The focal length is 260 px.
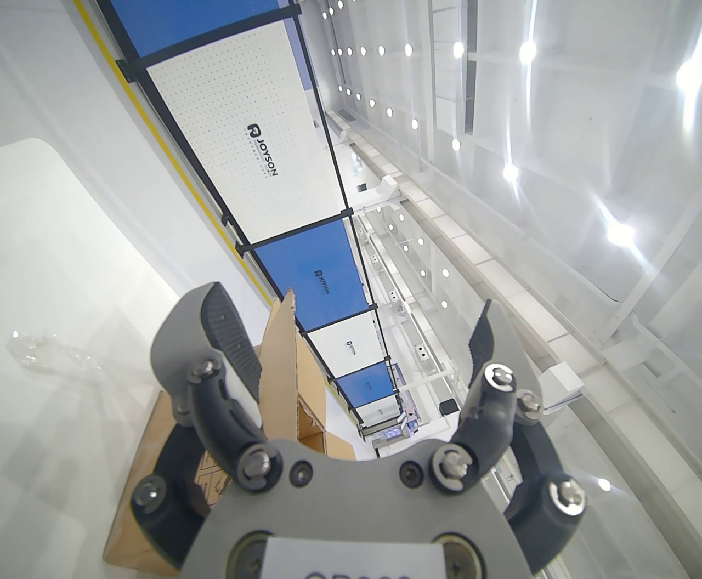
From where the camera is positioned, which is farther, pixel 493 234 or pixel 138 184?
pixel 493 234

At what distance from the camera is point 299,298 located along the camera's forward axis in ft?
10.391

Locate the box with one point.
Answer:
(286, 379)

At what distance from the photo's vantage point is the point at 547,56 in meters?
5.711

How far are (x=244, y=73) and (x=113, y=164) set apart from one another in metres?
1.056

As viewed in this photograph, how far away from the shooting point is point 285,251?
8.852 ft

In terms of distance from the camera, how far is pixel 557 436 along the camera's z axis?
24.681 feet

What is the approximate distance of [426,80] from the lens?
941.9cm

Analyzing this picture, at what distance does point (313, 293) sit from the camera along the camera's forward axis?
317.5cm

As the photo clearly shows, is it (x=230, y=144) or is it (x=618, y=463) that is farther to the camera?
(x=618, y=463)

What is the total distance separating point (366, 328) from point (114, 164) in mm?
3185

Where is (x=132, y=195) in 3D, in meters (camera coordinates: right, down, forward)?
(-1.200, -0.501, 1.328)

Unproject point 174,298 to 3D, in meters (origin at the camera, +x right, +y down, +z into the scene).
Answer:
(-0.351, 0.017, 0.489)

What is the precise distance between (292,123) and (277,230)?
36.70 inches

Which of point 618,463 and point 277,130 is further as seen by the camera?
point 618,463

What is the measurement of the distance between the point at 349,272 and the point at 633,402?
790.3 cm

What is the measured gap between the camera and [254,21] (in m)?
1.531

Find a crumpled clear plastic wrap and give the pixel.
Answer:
(44, 351)

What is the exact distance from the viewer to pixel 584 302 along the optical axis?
720.2cm
